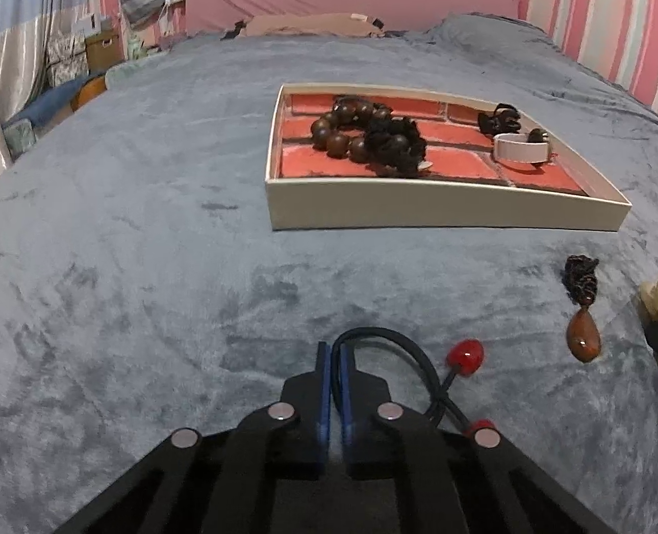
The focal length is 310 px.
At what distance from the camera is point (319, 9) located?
1.289 m

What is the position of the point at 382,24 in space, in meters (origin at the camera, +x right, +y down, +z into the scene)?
(0.295, -1.357, 1.351)

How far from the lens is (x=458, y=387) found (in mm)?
121

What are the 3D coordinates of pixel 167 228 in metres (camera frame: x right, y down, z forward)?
(-0.108, -0.026, 0.189)

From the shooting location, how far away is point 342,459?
0.103 meters

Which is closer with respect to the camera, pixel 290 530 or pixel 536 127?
pixel 290 530

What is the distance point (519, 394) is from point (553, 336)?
46 mm

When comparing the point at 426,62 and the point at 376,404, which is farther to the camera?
the point at 426,62

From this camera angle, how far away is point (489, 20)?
3.709 feet

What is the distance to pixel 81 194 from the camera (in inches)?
8.71

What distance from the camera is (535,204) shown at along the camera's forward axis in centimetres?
18.6

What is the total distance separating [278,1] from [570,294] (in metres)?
1.872

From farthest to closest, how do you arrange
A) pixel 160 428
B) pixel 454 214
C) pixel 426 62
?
1. pixel 426 62
2. pixel 454 214
3. pixel 160 428

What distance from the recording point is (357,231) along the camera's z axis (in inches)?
7.50

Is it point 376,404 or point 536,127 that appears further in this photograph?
point 536,127

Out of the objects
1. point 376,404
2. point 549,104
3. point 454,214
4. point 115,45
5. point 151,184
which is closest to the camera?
point 376,404

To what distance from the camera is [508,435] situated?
0.104 meters

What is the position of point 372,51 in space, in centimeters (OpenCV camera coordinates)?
(12.1, -61.5, 73.9)

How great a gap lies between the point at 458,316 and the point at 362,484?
3.66 inches

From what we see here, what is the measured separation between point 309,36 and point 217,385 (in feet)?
4.468

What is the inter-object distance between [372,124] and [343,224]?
11.6cm

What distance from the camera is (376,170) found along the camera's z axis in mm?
245
